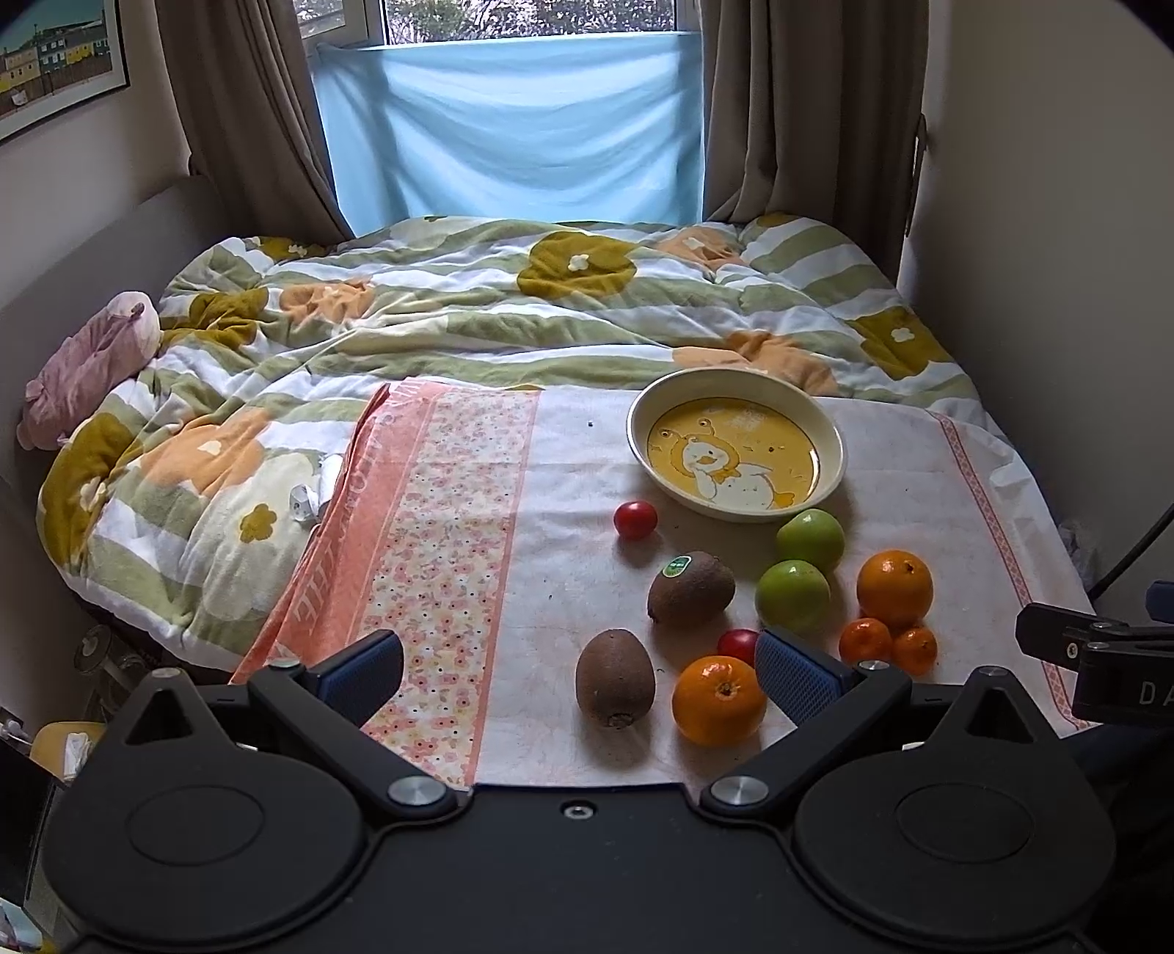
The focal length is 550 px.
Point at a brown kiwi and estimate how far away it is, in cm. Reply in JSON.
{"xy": [613, 674], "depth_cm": 32.2}
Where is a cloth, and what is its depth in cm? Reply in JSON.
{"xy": [813, 91], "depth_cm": 96.3}
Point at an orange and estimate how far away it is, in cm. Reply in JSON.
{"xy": [719, 704], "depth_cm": 29.9}
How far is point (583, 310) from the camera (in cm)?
102.2
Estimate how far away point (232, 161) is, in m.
1.168
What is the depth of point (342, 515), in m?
0.450
